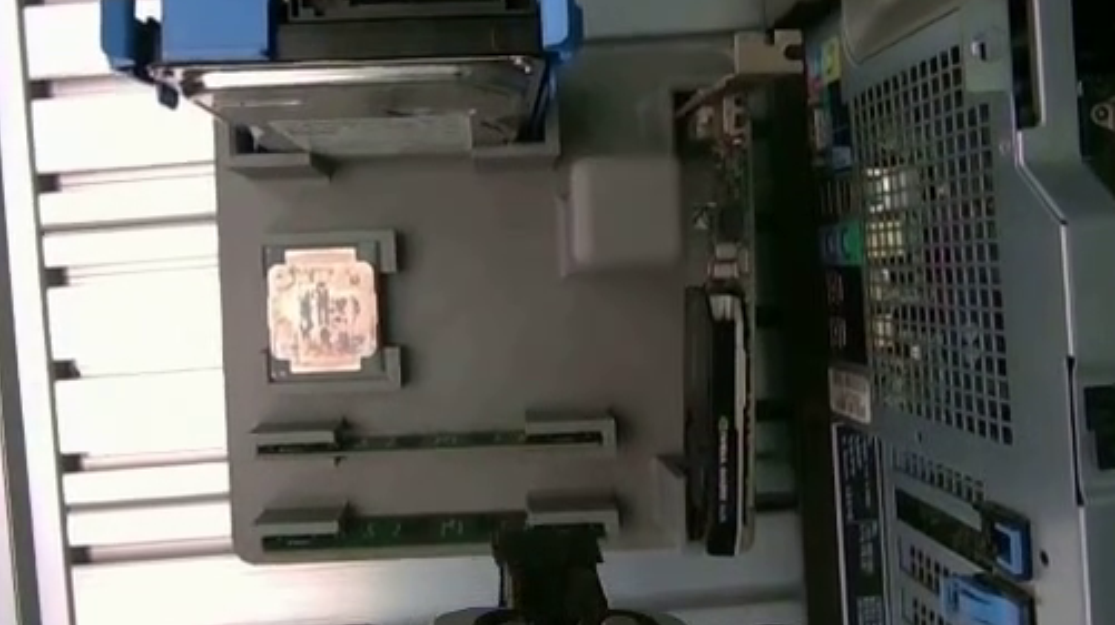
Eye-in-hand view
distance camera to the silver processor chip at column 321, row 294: 35.0 cm
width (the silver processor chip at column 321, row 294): 4.4 cm
